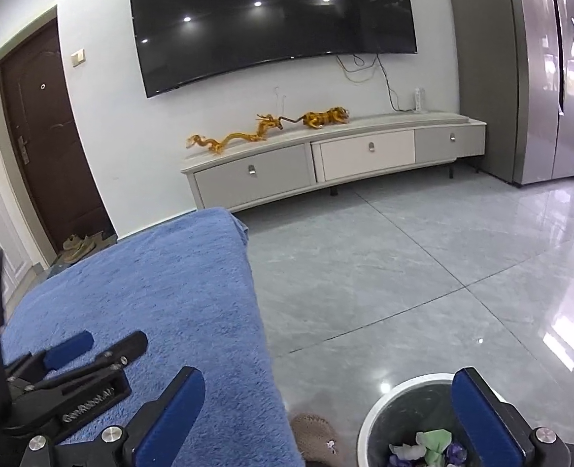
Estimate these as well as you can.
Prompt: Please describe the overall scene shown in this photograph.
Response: The photograph shows an indoor room with a shiny grey tiled floor and white walls. A table covered with a blue cloth stands on the left, and a long, low cabinet runs beneath a large wall-mounted screen. A dark door is visible at the far left, and a round bin with some crumpled items inside stands in the foreground.

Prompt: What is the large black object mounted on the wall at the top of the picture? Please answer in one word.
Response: Television

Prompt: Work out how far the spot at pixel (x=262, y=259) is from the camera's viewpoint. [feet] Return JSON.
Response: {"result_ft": 4.2}

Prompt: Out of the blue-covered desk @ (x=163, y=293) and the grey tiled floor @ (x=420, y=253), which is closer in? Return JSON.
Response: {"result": "blue-covered desk"}

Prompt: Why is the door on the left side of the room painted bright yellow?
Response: The door is dark brown, not yellow.

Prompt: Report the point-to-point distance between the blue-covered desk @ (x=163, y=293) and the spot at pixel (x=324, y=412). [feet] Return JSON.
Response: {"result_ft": 1.6}

